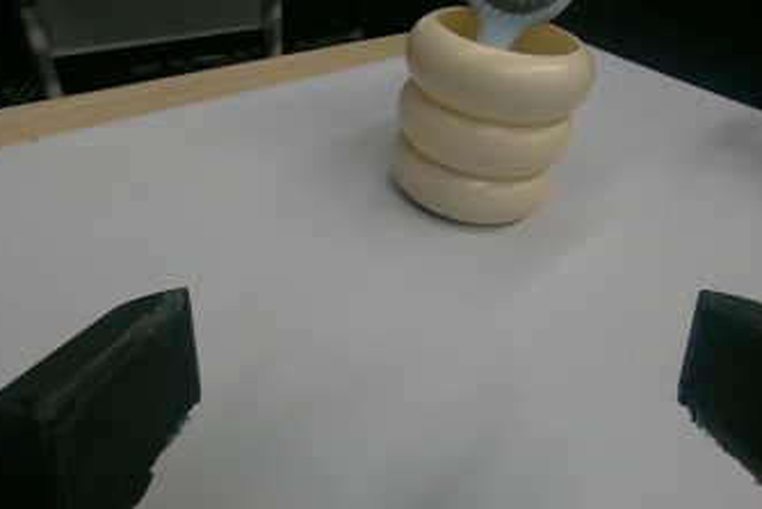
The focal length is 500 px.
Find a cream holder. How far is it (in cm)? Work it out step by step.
Pixel: (489, 99)
Edges: (469, 222), (502, 52)
Size in pixels = sqrt((502 - 469)^2 + (222 - 52)^2) = 173 px
Real size: about 9.2 cm
Depth = focal length * real size / size in pixels = 500 * 9.2 / 173 = 26.6 cm
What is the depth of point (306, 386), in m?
0.202
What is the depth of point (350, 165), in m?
0.331
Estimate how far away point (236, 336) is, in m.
0.215
